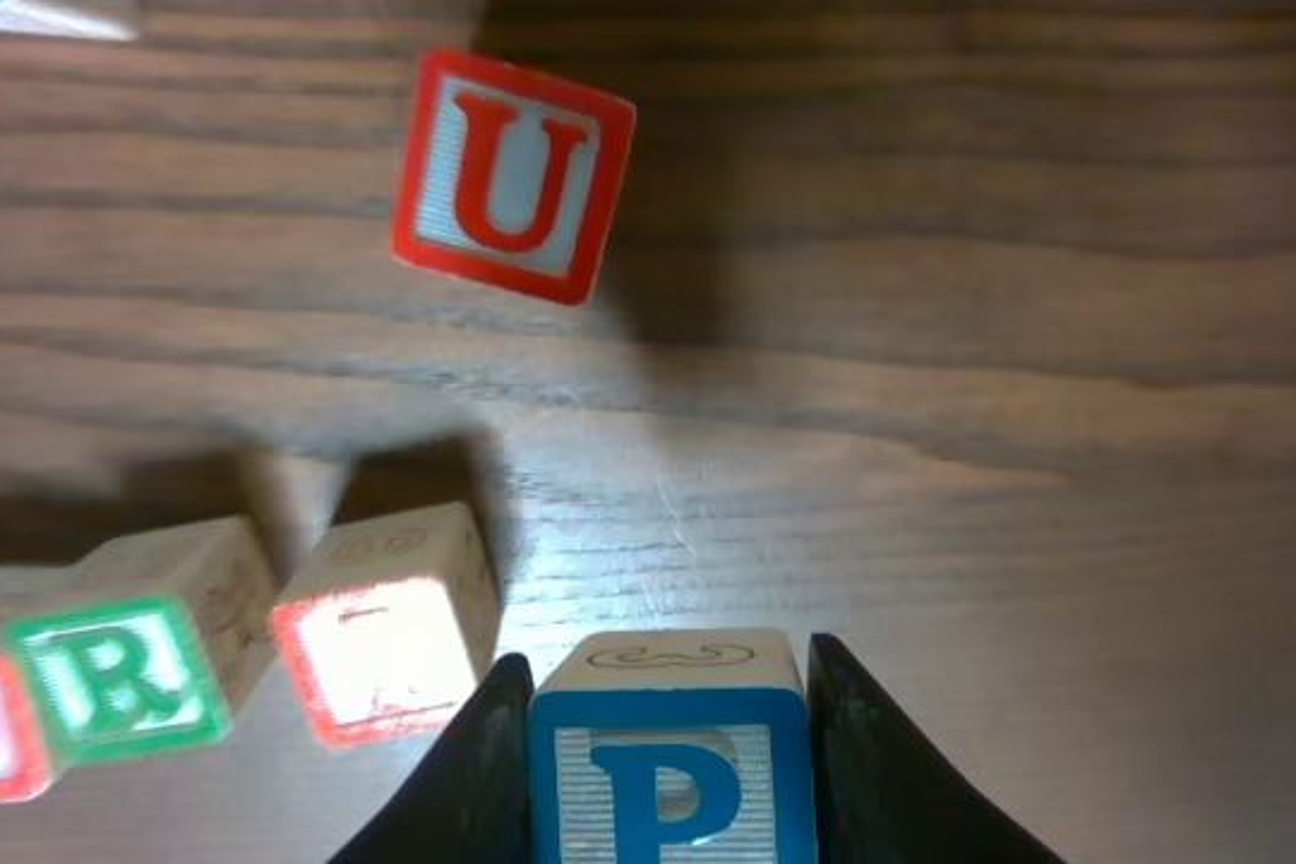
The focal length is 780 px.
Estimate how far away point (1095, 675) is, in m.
0.179
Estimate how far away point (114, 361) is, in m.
0.144
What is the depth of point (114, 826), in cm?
17.7
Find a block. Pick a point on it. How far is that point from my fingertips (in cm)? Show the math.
Where the fingertips would meet: at (648, 714), depth ≈ 9.5 cm
Block: at (522, 133), depth ≈ 10.8 cm
Ahead = object depth − fingertip depth = 10.8 − 9.5 = 1.3 cm
Right of the fingertips ≈ -1.8 cm
Down from the fingertips ≈ -7.6 cm
Straight-line distance = √(ahead² + right² + down²) = √(1.3² + (-1.8)² + (-7.6)²) = 7.9 cm
